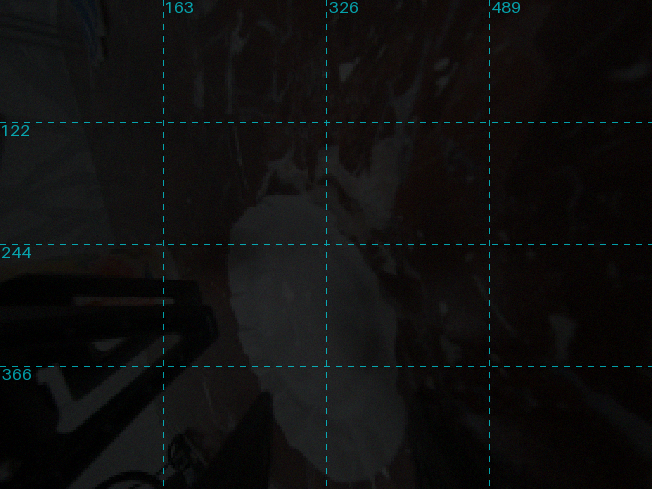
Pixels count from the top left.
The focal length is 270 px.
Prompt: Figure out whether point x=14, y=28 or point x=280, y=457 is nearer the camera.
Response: Point x=280, y=457.

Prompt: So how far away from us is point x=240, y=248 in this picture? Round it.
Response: 16cm.

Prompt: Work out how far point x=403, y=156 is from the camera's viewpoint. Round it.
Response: 8cm.

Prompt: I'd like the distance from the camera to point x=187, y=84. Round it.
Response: 18cm.

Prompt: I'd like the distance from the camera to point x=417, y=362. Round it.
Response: 9cm.

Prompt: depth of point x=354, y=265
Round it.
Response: 10cm.

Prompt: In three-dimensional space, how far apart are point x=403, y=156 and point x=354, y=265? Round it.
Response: 4cm.

